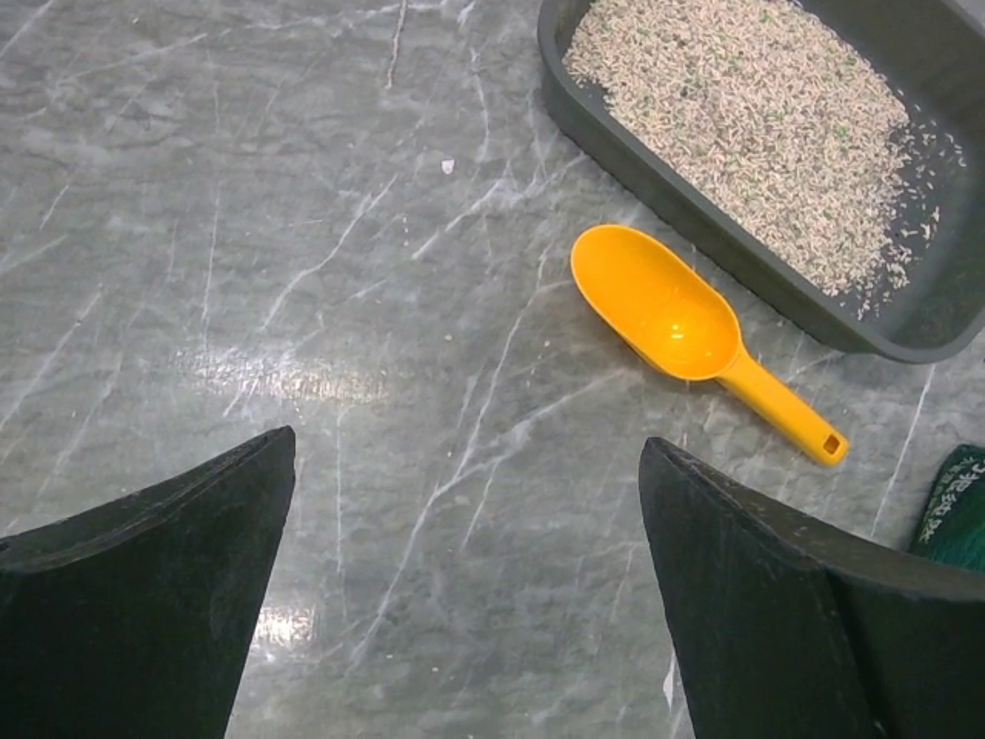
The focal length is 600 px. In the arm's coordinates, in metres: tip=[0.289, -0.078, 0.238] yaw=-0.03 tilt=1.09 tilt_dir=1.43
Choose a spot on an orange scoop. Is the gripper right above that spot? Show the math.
Orange scoop: at (682, 327)
Where the gripper would land: (404, 471)
Gap right in the image ≈ 0.172 m
Gap up in the image ≈ 0.095 m
Image right, in the arm's axes = (cos(yaw), sin(yaw)) = (cos(-0.03), sin(-0.03)) = (1.000, -0.030)
Image up, in the arm's axes = (-sin(yaw), cos(yaw)) = (0.030, 1.000)
Move = gap right * image right + gap up * image up = 0.172 * (1.000, -0.030) + 0.095 * (0.030, 1.000) = (0.175, 0.090) m
Goal = tip + move = (0.289, -0.078) + (0.175, 0.090) = (0.464, 0.012) m
Distance to move = sqrt(0.175^2 + 0.090^2) = 0.197 m
Lined up (within 0.02 m)? 0.197 >= 0.02, so no
